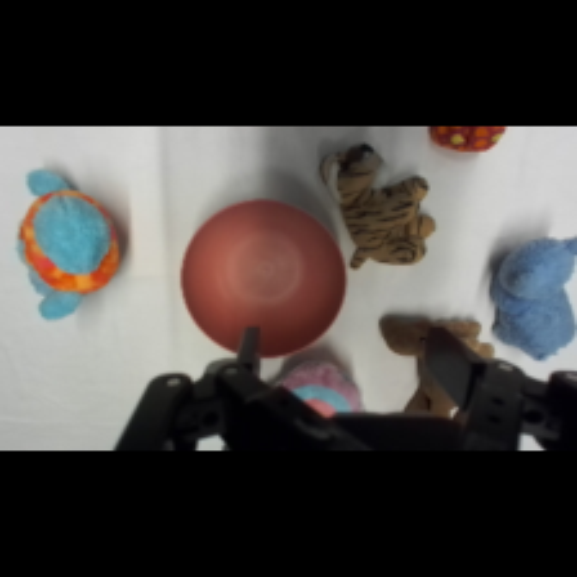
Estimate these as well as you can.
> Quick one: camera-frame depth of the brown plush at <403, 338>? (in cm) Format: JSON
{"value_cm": 38.7}
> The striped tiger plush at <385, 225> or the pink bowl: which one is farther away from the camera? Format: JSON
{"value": "pink bowl"}
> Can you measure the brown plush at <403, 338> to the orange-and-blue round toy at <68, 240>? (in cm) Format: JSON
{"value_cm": 37.4}
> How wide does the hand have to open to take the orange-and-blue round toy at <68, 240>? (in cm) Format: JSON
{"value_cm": 9.2}
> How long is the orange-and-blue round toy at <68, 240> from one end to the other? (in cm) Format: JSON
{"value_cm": 13.5}
